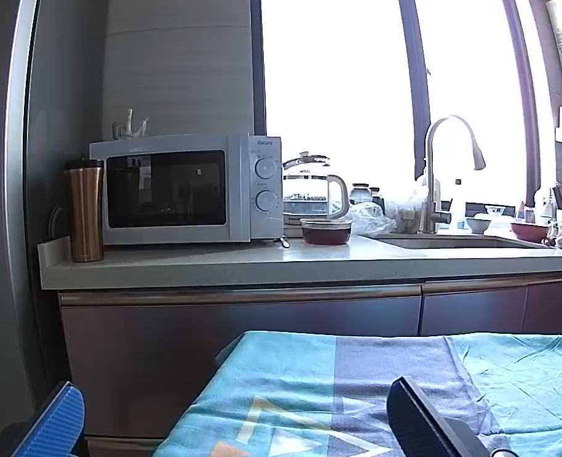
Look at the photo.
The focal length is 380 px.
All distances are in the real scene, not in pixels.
- distance from the spot at pixel (128, 234) to the spot at pixel (191, 6): 86.7 cm.
- the spot at pixel (484, 15) range from camera: 151.5 cm.
- greater camera distance (the spot at pixel (26, 60), the spot at pixel (128, 234)): The spot at pixel (128, 234).
- the spot at pixel (513, 207) depth from viewpoint: 155.7 cm.
